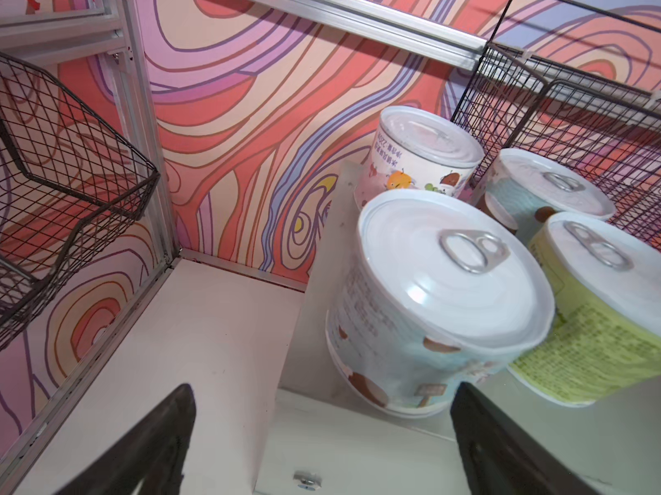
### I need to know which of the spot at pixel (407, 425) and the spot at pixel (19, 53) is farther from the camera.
The spot at pixel (19, 53)

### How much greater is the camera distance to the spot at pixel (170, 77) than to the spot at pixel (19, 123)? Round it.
Around 12 cm

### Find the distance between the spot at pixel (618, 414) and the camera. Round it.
Around 15 cm

